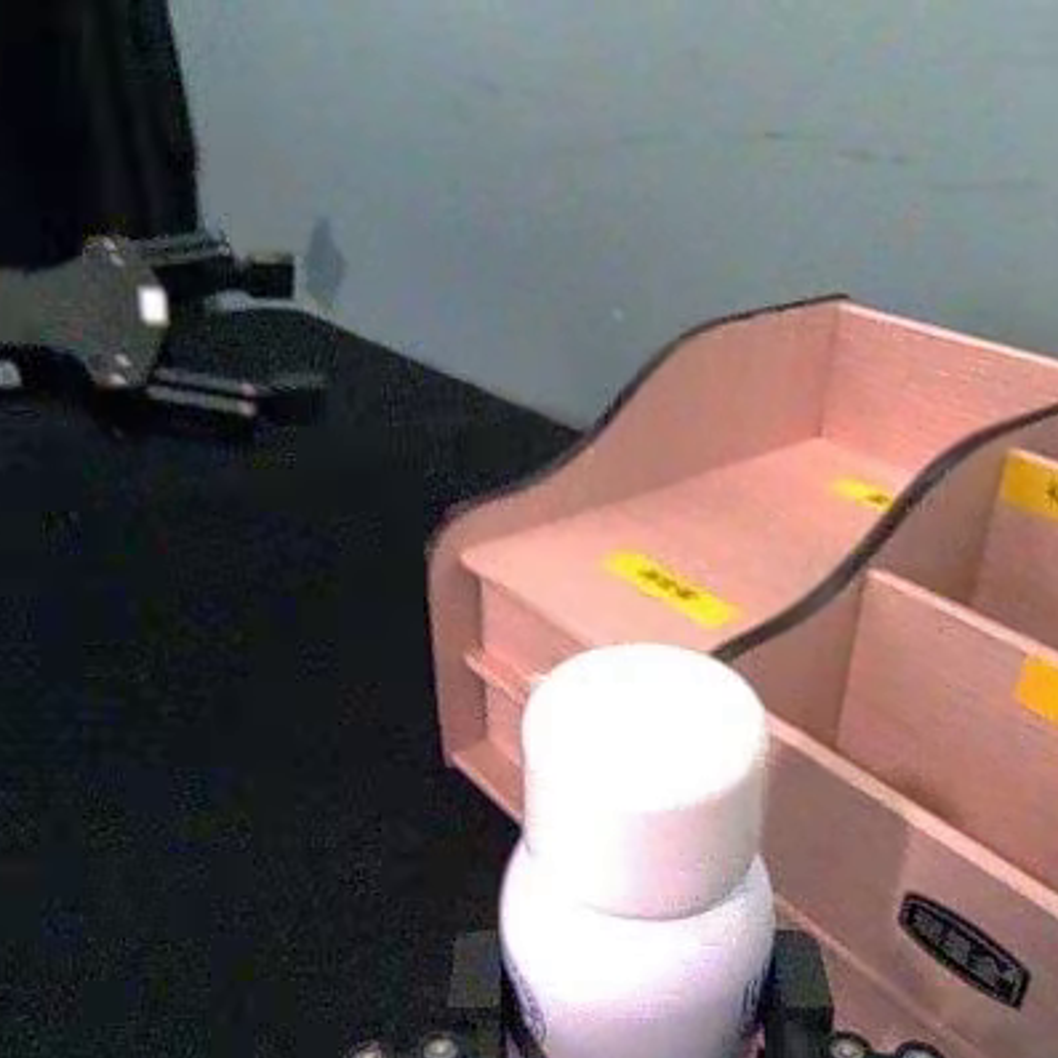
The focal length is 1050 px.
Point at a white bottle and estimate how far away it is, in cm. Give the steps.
Location: (638, 891)
Edges: (501, 925), (770, 913)
Size in the image = √((770 − 501)² + (925 − 913)²) = 269 px
Actual size ≈ 3.7 cm
Depth = focal length × actual size ÷ size in the image = 1050 × 3.7 ÷ 269 = 14.4 cm
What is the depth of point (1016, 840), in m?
0.27
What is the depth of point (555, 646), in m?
0.31
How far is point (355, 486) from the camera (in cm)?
57.5
